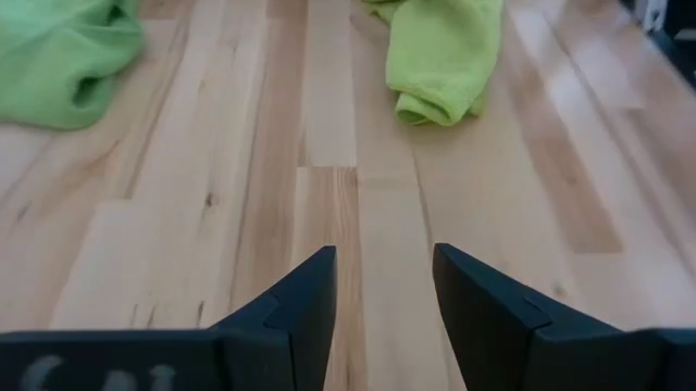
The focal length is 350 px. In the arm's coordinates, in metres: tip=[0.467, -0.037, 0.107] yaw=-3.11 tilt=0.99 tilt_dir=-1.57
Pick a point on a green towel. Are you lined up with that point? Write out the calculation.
Green towel: at (71, 39)
Where the gripper would land if it went straight down: (361, 346)
Gap right in the image ≈ -0.227 m
Gap up in the image ≈ 0.210 m
Image right, in the arm's axes = (cos(yaw), sin(yaw)) = (cos(-3.11), sin(-3.11)) = (-1.000, -0.032)
Image up, in the arm's axes = (-sin(yaw), cos(yaw)) = (0.032, -1.000)
Move = gap right · image right + gap up · image up = -0.227 · (-1.000, -0.032) + 0.210 · (0.032, -1.000) = (0.234, -0.203) m
Target = tip + move = (0.467, -0.037) + (0.234, -0.203) = (0.701, -0.240) m
Distance to move = √(0.234² + (-0.203)²) = 0.310 m
Lined up (within 0.02 m)? 0.310 ≥ 0.02, so no
